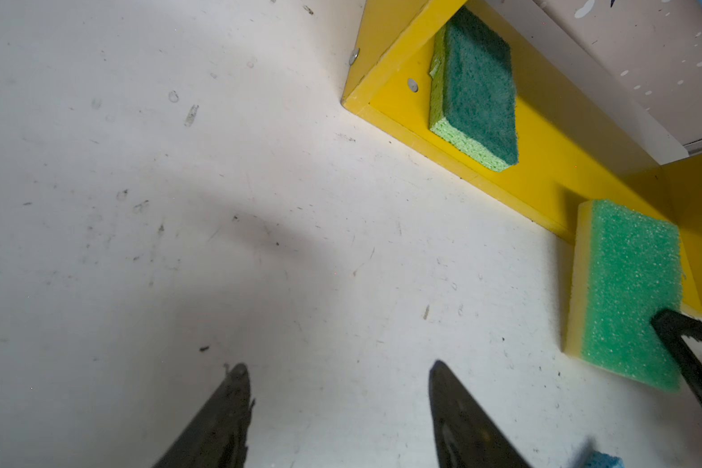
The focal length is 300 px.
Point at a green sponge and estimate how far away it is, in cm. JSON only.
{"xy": [473, 92], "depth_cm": 20.8}
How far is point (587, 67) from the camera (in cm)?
44.5
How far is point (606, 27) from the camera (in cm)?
47.0
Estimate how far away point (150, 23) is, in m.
0.144
